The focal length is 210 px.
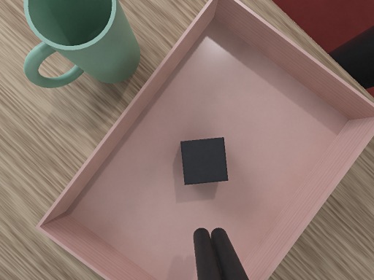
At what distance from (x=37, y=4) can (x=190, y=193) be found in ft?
0.711

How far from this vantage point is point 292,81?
0.794 ft

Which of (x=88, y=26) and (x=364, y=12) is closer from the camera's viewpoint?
(x=88, y=26)

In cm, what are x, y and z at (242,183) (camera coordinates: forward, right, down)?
(24.0, 6.2, 4.9)

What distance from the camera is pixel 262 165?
0.241 meters

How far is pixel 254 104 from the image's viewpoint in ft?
0.791

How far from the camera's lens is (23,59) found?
0.240 m

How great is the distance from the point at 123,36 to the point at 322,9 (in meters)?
0.624

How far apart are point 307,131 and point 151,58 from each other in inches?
7.72

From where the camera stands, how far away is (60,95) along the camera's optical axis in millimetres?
240

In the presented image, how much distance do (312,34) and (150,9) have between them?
2.019 feet

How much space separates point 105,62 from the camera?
186mm

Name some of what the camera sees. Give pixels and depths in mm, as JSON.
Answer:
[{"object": "mug", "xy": [78, 28], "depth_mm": 217}, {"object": "cube", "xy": [204, 160], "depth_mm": 198}, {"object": "tray", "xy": [268, 150], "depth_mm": 241}]

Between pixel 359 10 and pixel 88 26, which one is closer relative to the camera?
pixel 88 26

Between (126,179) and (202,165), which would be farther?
(126,179)

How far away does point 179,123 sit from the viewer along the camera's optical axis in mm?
239

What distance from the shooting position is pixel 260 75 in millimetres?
241

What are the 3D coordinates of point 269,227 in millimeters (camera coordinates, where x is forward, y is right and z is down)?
(240, 93, 99)
